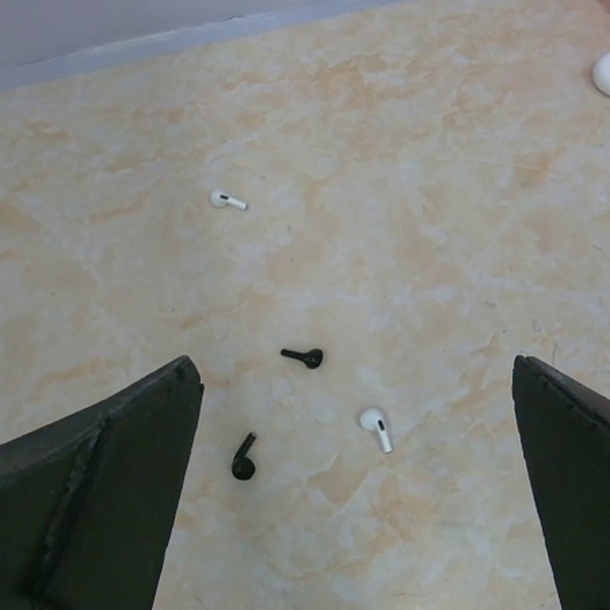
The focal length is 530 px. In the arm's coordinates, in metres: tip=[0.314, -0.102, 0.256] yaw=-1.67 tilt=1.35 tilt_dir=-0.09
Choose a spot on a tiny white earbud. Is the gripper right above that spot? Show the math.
Tiny white earbud: pixel (372, 420)
Spot straight below the gripper: (375, 493)
Gap right in the picture ≈ -0.001 m
Gap up in the picture ≈ 0.048 m
Picture right, in the arm's axes = (cos(yaw), sin(yaw)) = (cos(-1.67), sin(-1.67)) = (-0.099, -0.995)
Picture up, in the arm's axes = (-sin(yaw), cos(yaw)) = (0.995, -0.099)
Move = gap right × picture right + gap up × picture up = -0.001 × (-0.099, -0.995) + 0.048 × (0.995, -0.099) = (0.048, -0.004) m
New position = tip + move = (0.314, -0.102) + (0.048, -0.004) = (0.362, -0.106) m
Length of the move = √(0.048² + (-0.004)²) = 0.048 m
Lined up (within 0.02 m)? 0.048 ≥ 0.02, so no
